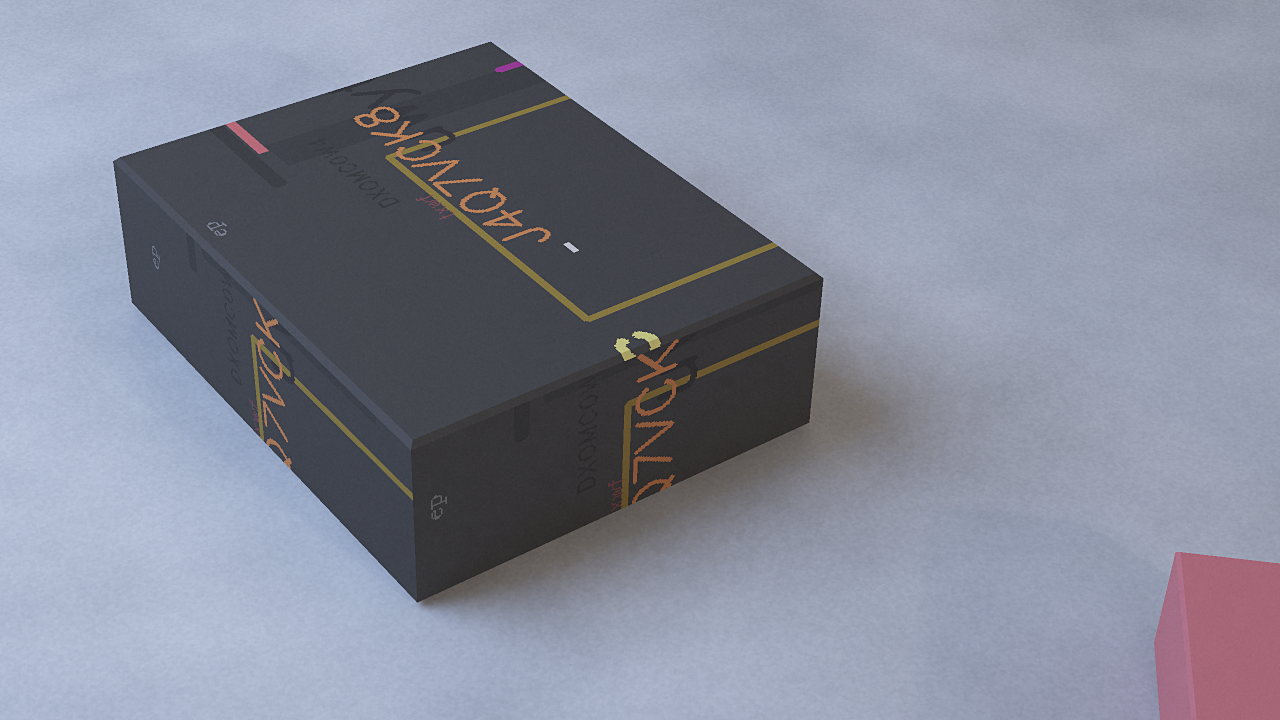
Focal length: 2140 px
Give the depth of the box at x=466, y=308 relative to the camera. 11.4 in
How far from the camera would you say the spot at pixel x=1189, y=706 is? 9.8 in
Work out how far the spot at pixel x=481, y=153 is from the camera's viewpoint. 12.7 in
In three-dimensional space, how far apart are the spot at pixel x=543, y=169 and the box at x=466, y=308? 1.5 in
how much further is the spot at pixel x=107, y=154 than the spot at pixel x=543, y=384 from the cam 3.7 in
Let me know the depth of the spot at pixel x=367, y=589. 11.2 in
